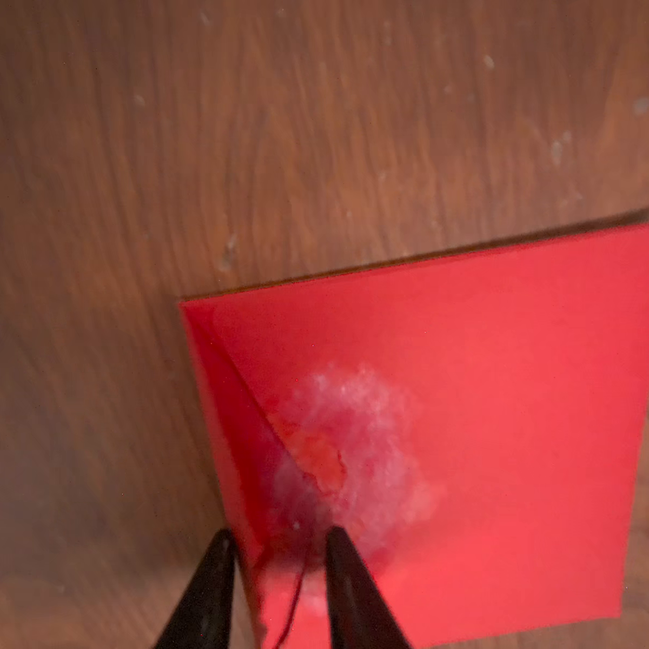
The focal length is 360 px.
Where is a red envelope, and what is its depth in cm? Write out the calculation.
Pixel: (423, 402)
Opposite edges: (221, 488), (644, 416)
Size in the image = sqrt((644 - 221)^2 + (488 - 416)^2) = 429 px
Real size: about 11.0 cm
Depth = focal length * real size / size in the image = 360 * 11.0 / 429 = 9.2 cm
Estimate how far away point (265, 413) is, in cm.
8.6
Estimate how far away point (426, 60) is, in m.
0.075
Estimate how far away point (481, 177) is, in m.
0.080
